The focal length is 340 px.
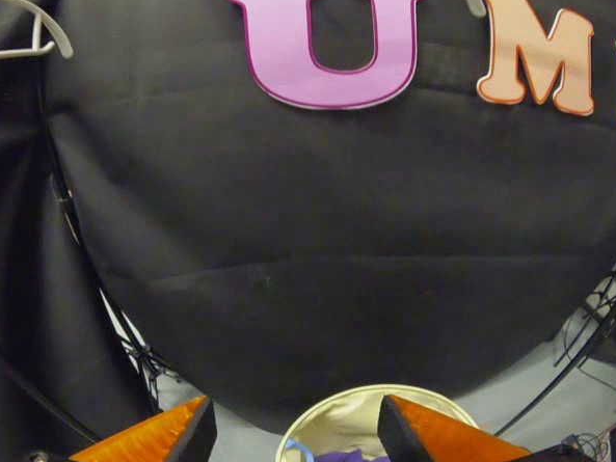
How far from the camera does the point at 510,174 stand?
523 mm

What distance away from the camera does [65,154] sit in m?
0.434

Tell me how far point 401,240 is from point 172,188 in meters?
0.397

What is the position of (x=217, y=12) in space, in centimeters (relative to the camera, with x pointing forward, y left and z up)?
(38.9, 13.0, 38.3)

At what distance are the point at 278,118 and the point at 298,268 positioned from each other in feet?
0.937

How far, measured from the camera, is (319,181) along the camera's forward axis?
51.3cm

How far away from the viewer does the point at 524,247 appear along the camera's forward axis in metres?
0.577

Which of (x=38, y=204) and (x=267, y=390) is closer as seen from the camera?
(x=38, y=204)

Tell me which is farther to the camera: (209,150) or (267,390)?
(267,390)

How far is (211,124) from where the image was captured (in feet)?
1.514

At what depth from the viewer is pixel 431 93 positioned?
46.2 centimetres

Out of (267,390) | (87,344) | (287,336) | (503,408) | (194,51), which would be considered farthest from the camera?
(503,408)

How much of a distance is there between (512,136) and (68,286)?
84.6 cm

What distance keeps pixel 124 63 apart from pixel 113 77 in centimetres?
2.9

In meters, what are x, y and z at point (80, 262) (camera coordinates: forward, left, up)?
(0.507, 0.419, -0.056)

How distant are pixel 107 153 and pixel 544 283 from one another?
921 mm

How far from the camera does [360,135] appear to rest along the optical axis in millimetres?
488

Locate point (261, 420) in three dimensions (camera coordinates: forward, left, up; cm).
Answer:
(79.8, 13.0, -61.3)

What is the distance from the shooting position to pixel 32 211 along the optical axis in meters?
0.406

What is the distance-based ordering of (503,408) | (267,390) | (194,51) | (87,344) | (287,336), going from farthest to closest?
(503,408)
(267,390)
(287,336)
(87,344)
(194,51)

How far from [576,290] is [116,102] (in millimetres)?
1075

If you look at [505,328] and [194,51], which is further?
[505,328]

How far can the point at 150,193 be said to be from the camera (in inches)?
19.31
